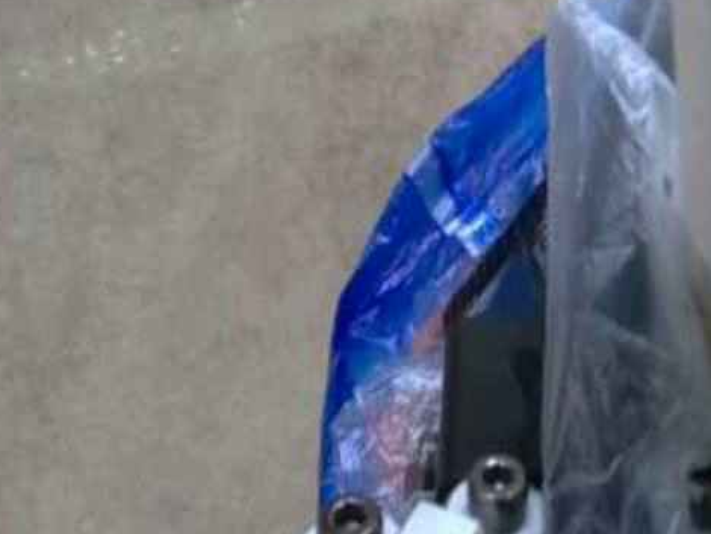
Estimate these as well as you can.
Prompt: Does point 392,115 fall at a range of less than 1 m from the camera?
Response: Yes.

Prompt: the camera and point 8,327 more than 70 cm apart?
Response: No.

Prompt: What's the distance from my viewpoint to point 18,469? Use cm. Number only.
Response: 49.0

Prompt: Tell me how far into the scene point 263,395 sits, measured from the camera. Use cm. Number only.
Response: 52.8

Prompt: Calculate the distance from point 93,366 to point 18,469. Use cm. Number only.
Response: 6.4

